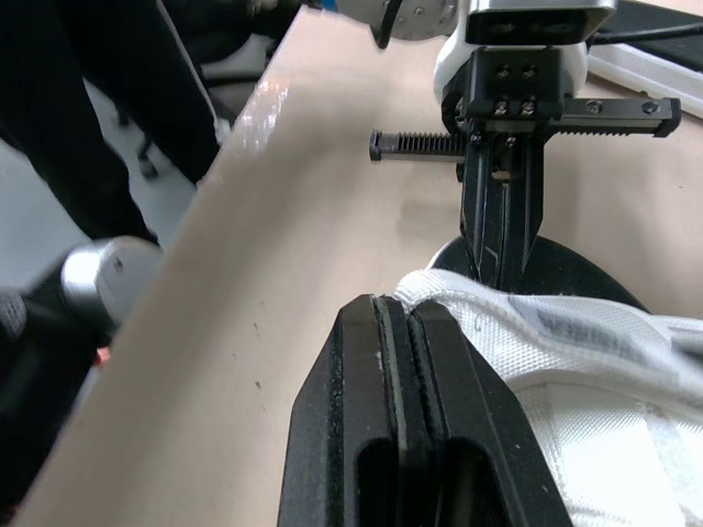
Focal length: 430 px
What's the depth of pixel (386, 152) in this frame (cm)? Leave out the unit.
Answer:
21.7
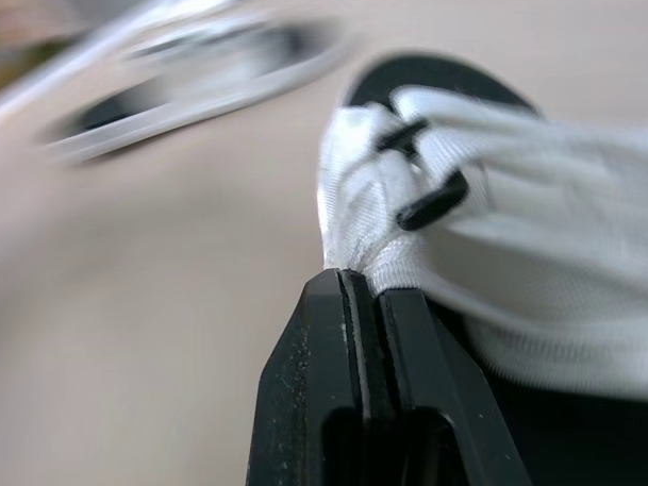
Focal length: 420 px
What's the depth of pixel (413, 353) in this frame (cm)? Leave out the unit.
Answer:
6.4
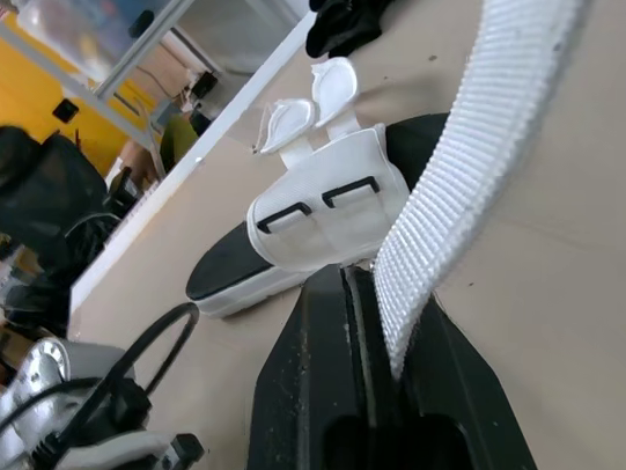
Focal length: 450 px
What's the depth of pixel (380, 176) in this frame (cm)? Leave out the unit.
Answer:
27.4
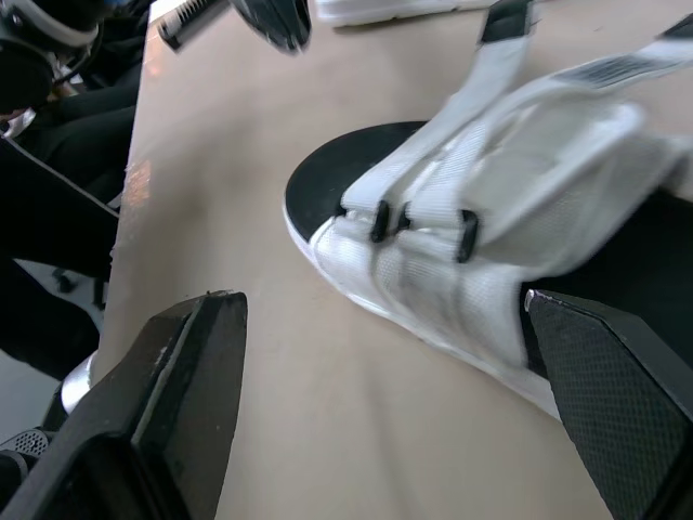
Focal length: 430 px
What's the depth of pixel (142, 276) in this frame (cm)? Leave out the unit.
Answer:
26.2
